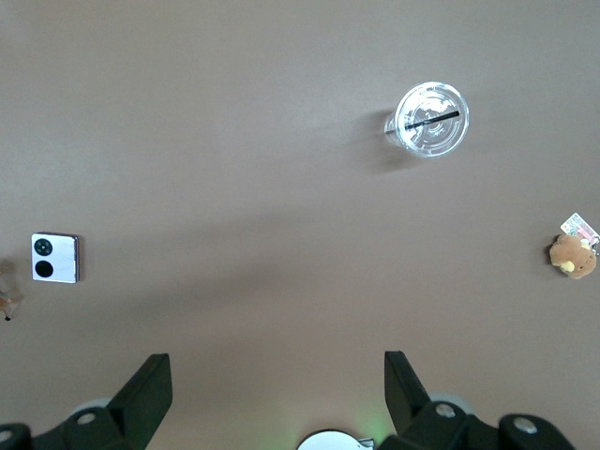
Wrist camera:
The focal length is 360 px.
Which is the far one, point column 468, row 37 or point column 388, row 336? point column 388, row 336
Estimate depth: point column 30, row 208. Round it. 63 centimeters
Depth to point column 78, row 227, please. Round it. 63 centimeters
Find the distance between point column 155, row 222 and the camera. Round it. 63 centimeters
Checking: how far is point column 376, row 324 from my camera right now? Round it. 67 centimeters
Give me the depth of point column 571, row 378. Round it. 70 centimeters
